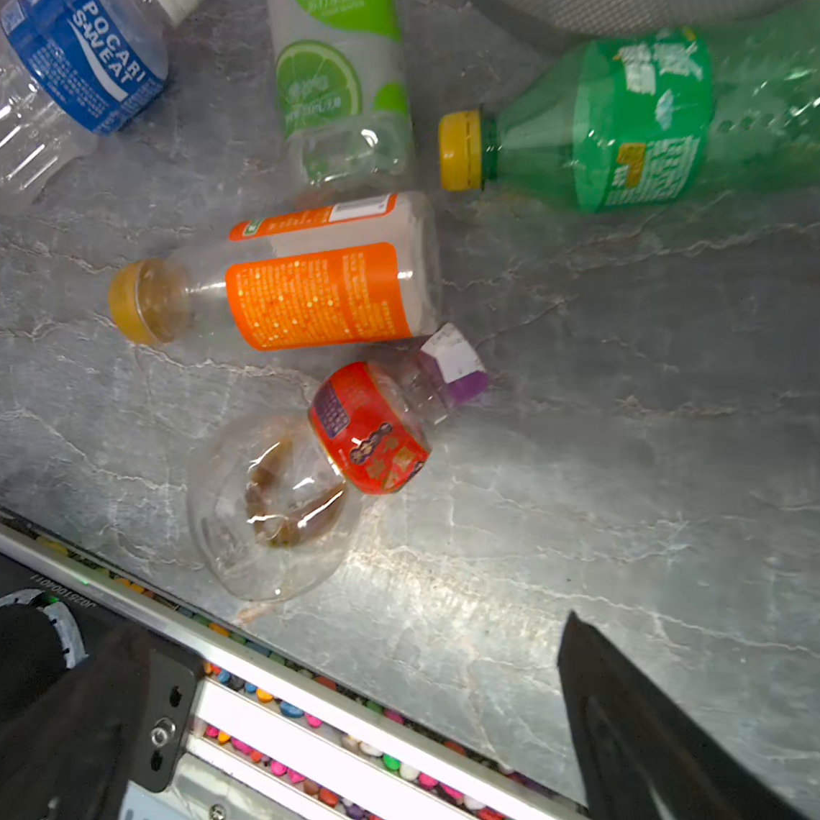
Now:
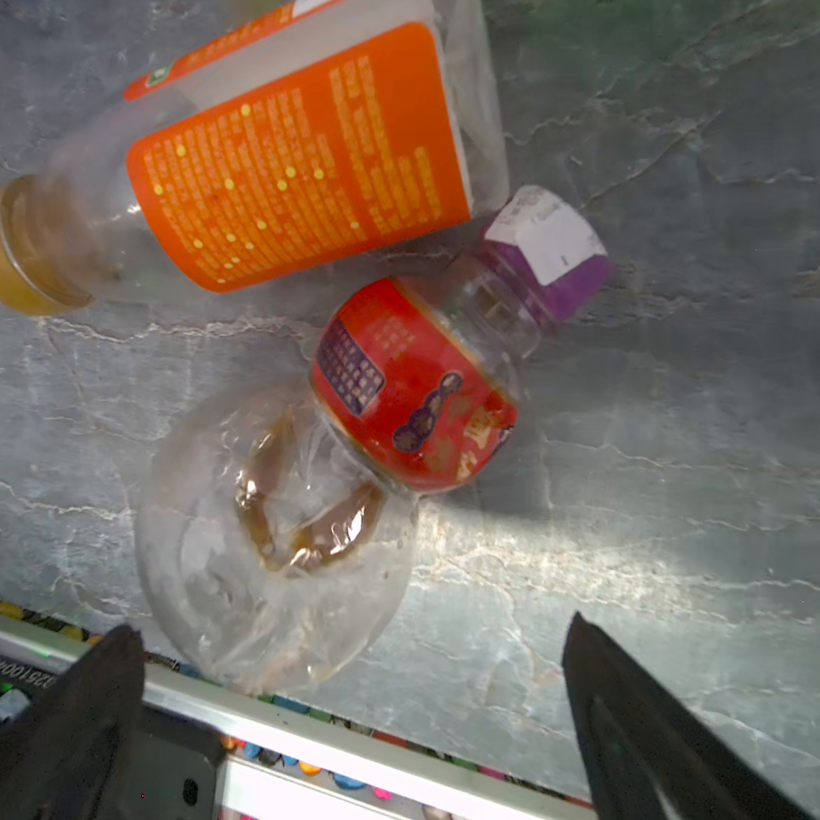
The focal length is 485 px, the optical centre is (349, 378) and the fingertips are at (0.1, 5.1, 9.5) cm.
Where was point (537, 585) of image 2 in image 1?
[437, 577]
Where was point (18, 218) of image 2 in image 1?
[147, 283]
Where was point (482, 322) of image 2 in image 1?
[413, 396]
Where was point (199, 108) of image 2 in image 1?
[272, 255]
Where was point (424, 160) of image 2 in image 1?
[386, 307]
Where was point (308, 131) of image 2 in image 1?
[328, 281]
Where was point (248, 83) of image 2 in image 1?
[300, 249]
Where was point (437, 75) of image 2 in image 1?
[396, 271]
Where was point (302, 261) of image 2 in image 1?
[314, 343]
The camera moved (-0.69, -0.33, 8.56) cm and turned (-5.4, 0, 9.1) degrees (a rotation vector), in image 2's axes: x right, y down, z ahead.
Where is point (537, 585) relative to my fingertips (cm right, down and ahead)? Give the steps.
Same point in image 1: (437, 577)
Lens distortion: small
Corrected for the turn = (437, 577) rotated by (5.4, 0, -9.1) degrees = (460, 510)
Disparity in x = 460 - 537 = -77 px
Pixels from centre = 460 - 349 = 111 px
Depth = (focal length * move right - pixels from centre * move ahead) / disparity = (485 * (-0.69) - 111 * 8.56) / (-77) = (-334.65 - 950.16) / (-77) = -1284.81 / (-77) = 16.7 cm
Right of the camera ~ 6.4 cm
Down from the camera ~ 6.6 cm
Offset = (right, down, depth) - fingertips = (6.4, 6.6, 16.7) - (0.1, 5.1, 9.5) = (6.3, 1.5, 7.2) cm
Between the fingers? no
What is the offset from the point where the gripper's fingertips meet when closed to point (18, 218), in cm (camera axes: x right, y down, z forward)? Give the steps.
Same point in image 1: (147, 283)
Lens distortion: small
Corrected for the turn = (147, 283) rotated by (5.4, 0, -9.1) degrees = (127, 269)
Disparity in x = 127 - 18 = 109 px
Pixels from centre = 127 - 349 = -222 px
Depth = (focal length * move right - pixels from centre * move ahead) / disparity = (485 * (-0.69) - (-222) * 8.56) / 109 = (-334.65 - (-1900.32)) / 109 = 1565.67 / 109 = 14.4 cm
Right of the camera ~ -9.9 cm
Down from the camera ~ -4.4 cm
Offset = (right, down, depth) - fingertips = (-9.9, -4.4, 14.4) - (0.1, 5.1, 9.5) = (-10.0, -9.5, 4.9) cm
Between the fingers? no
